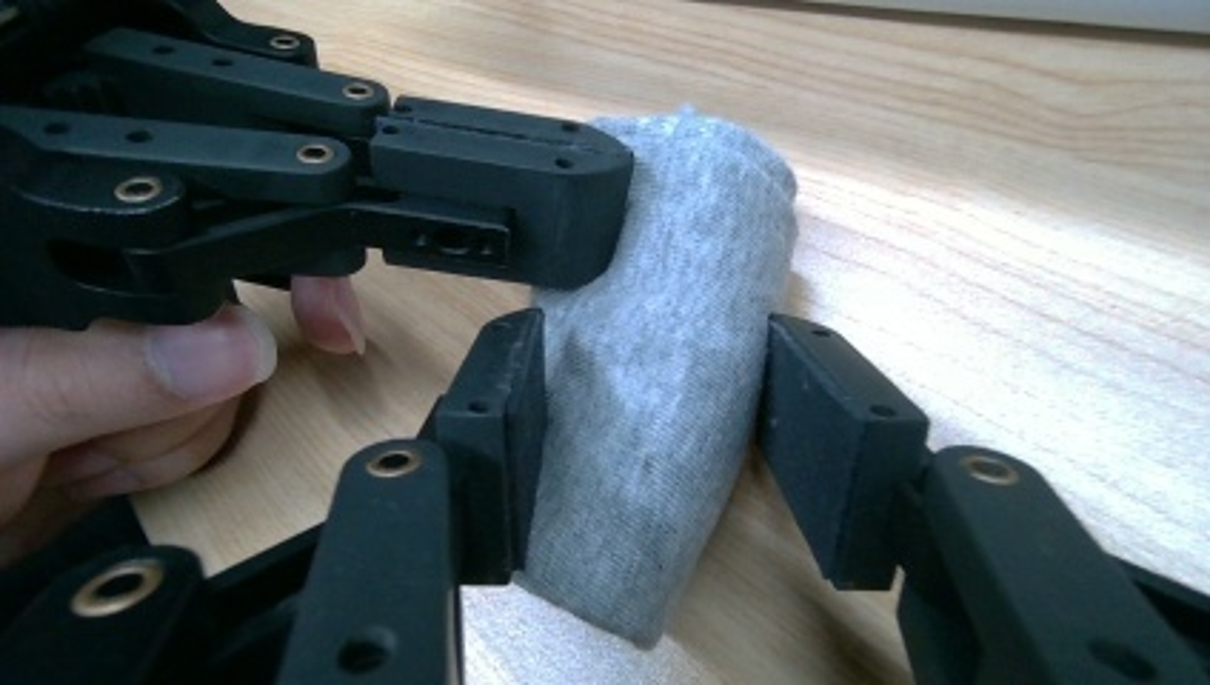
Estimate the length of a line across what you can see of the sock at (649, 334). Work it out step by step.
Actual size ≈ 7.3 cm
Endpoints: (581, 616), (703, 117)
Size in pixels = √((703 - 581)² + (616 - 117)²) = 514 px
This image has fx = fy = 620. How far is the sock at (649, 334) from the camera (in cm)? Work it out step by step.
Distance = focal length · actual size / size in pixels = 620 · 7.3 / 514 = 8.8 cm
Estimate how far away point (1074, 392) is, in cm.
9.7
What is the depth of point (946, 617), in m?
0.061
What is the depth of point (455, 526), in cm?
6.1
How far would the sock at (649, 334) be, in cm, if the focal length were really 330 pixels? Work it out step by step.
Distance = focal length · actual size / size in pixels = 330 · 7.3 / 514 = 4.7 cm
